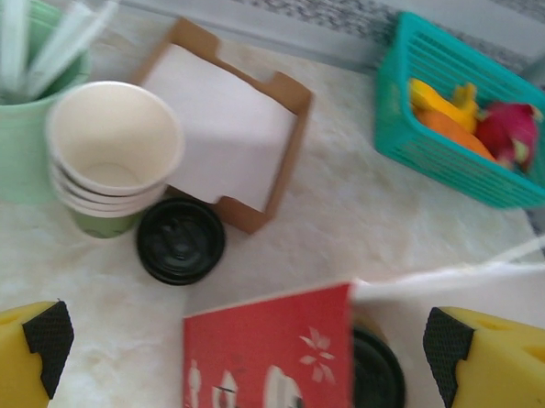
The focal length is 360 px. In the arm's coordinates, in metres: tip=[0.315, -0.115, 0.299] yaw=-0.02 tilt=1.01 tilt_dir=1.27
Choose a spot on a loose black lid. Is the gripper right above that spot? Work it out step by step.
Loose black lid: at (181, 240)
Where the gripper would land: (118, 365)
Error right in the picture ≈ 0.041 m
Error up in the picture ≈ 0.118 m
Picture right, in the arm's axes = (cos(yaw), sin(yaw)) = (cos(-0.02), sin(-0.02)) = (1.000, -0.020)
Picture up, in the arm's axes = (-sin(yaw), cos(yaw)) = (0.020, 1.000)
Move = error right * picture right + error up * picture up = 0.041 * (1.000, -0.020) + 0.118 * (0.020, 1.000) = (0.043, 0.117) m
Target = tip + move = (0.315, -0.115) + (0.043, 0.117) = (0.358, 0.002) m
Length of the move = sqrt(0.043^2 + 0.117^2) = 0.125 m
Lined up (within 0.02 m)? 0.125 >= 0.02, so no
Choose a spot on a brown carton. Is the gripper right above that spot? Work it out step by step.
Brown carton: at (233, 124)
Where the gripper would land: (118, 365)
Error right in the picture ≈ 0.094 m
Error up in the picture ≈ 0.289 m
Picture right, in the arm's axes = (cos(yaw), sin(yaw)) = (cos(-0.02), sin(-0.02)) = (1.000, -0.020)
Picture up, in the arm's axes = (-sin(yaw), cos(yaw)) = (0.020, 1.000)
Move = error right * picture right + error up * picture up = 0.094 * (1.000, -0.020) + 0.289 * (0.020, 1.000) = (0.100, 0.287) m
Target = tip + move = (0.315, -0.115) + (0.100, 0.287) = (0.415, 0.172) m
Length of the move = sqrt(0.100^2 + 0.287^2) = 0.304 m
Lined up (within 0.02 m)? 0.304 >= 0.02, so no
